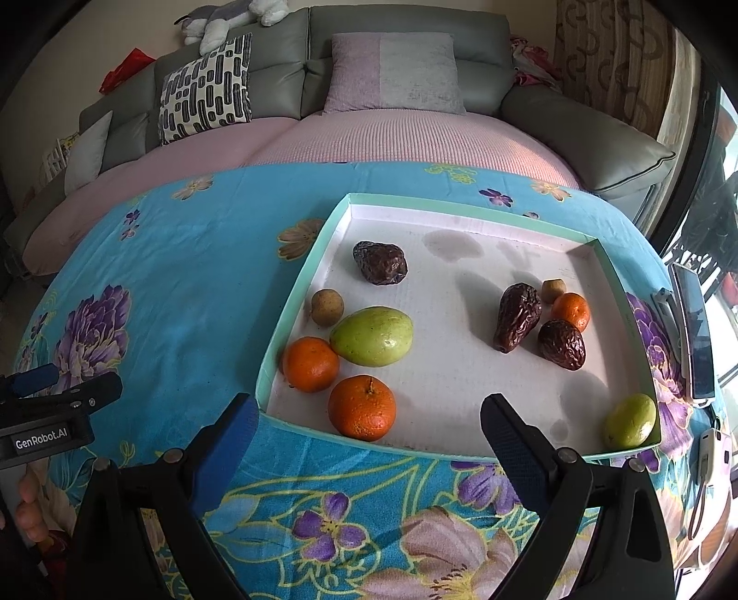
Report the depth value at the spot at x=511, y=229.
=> About 261 millimeters.
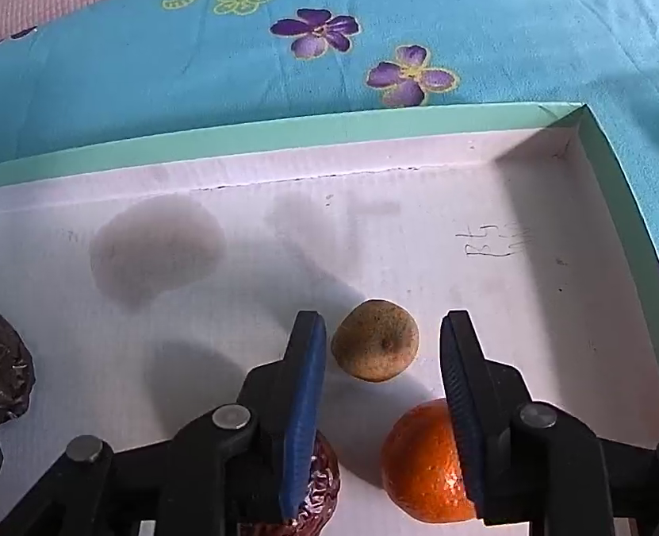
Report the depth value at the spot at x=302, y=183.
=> About 192 millimeters.
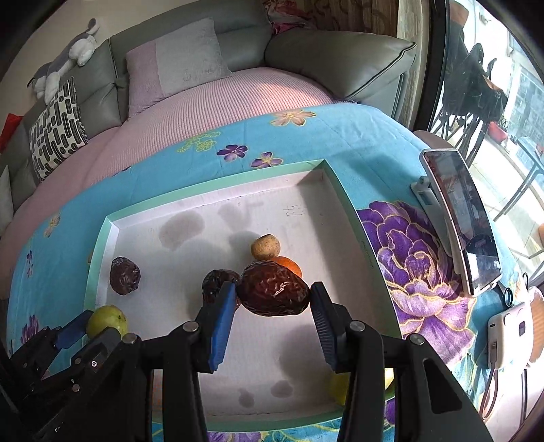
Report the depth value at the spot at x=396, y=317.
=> About 121 millimeters.
